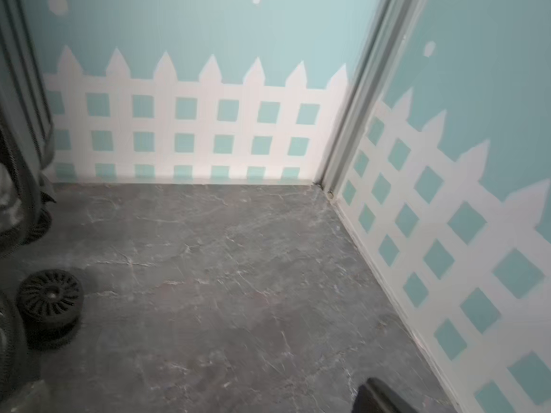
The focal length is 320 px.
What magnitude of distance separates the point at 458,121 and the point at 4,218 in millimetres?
435

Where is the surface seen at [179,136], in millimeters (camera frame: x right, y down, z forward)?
(-146, -98, 469)

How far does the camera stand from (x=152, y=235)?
37.5 centimetres

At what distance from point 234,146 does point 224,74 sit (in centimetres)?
10.2

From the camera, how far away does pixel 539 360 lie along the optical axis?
30.9 cm

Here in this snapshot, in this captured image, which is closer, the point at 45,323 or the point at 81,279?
the point at 45,323

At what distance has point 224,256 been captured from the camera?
0.38 metres

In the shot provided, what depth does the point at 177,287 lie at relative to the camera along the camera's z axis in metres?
0.33

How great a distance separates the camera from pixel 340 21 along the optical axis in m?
0.45

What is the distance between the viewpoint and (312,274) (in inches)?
15.60

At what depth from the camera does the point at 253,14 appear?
16.16 inches

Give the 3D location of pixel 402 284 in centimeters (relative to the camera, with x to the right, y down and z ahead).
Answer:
(15.5, 9.5, 45.0)

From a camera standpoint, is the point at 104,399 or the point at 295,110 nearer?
the point at 104,399

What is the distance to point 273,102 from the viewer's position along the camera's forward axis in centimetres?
48.3

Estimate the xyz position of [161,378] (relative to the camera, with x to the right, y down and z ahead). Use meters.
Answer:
(-0.097, 0.138, 0.253)

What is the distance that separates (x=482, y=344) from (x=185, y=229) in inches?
12.86

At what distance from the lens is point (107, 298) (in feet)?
0.96

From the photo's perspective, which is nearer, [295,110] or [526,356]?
[526,356]

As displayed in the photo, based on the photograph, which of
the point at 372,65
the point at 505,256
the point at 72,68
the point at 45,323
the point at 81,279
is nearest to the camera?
the point at 45,323

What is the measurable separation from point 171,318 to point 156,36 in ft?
1.04

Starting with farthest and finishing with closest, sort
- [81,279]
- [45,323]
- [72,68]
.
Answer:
1. [72,68]
2. [81,279]
3. [45,323]

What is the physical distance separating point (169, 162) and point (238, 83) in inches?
5.94

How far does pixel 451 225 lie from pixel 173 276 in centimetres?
30.2
